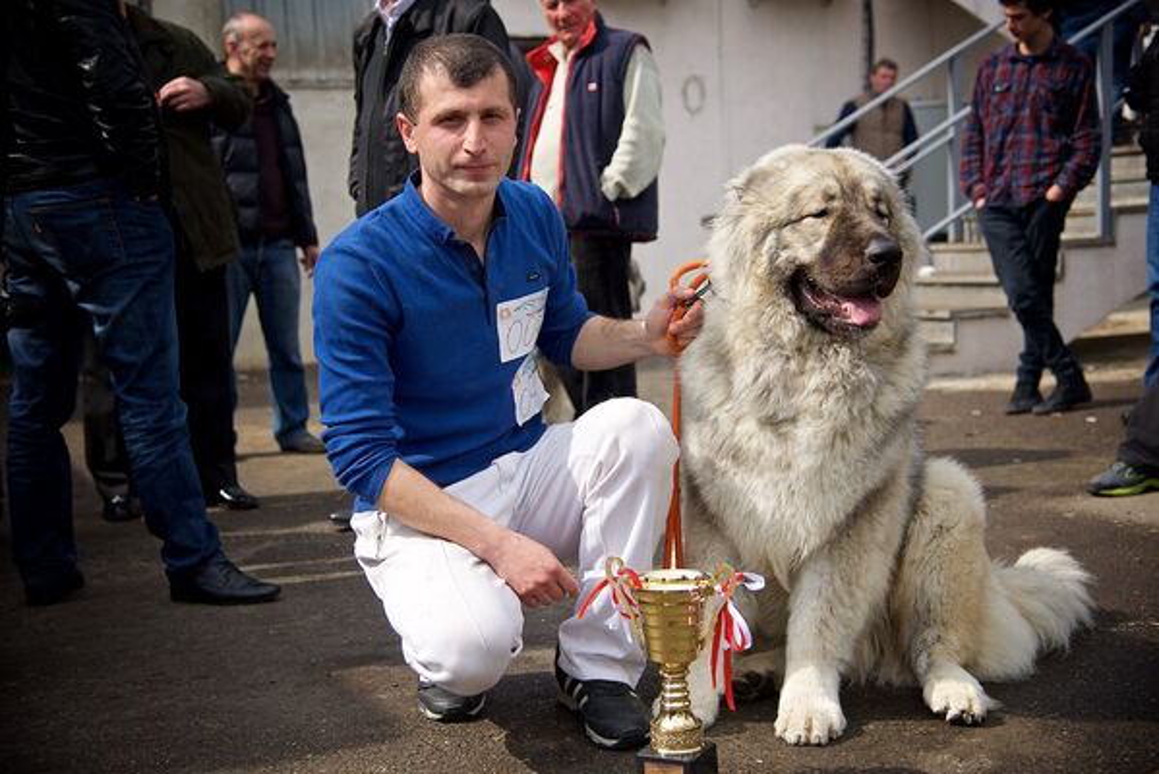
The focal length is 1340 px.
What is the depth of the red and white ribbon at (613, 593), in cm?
267.2
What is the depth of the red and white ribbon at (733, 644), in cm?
279.1
